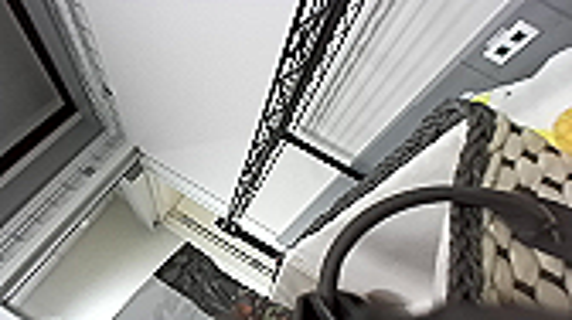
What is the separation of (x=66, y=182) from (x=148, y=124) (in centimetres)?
52.4

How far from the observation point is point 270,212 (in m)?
1.440

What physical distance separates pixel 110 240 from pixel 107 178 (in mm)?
1308

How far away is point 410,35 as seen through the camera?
0.552 meters

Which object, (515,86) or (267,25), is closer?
(515,86)

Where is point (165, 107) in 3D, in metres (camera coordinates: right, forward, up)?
(-0.442, 1.165, 0.218)

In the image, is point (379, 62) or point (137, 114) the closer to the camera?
point (379, 62)

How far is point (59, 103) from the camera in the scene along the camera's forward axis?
1.586m

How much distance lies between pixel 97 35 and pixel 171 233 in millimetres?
1970

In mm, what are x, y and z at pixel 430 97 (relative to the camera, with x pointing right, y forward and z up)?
(296, 574, 127)

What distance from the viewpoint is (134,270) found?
248.9 centimetres

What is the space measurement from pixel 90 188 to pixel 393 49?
1488 millimetres

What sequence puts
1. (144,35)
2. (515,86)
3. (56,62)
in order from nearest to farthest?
(515,86)
(144,35)
(56,62)

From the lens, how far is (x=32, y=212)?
1.355 meters

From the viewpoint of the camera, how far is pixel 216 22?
2.429 feet

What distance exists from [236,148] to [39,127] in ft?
3.762

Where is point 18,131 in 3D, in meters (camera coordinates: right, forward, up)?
(-1.301, 1.480, 0.159)

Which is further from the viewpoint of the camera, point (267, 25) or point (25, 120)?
point (25, 120)

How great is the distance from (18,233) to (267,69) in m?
1.373

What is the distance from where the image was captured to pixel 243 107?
0.930 meters

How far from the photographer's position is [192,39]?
0.824m

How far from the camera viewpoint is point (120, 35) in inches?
38.16

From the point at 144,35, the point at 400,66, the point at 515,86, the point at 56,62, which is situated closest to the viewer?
the point at 515,86
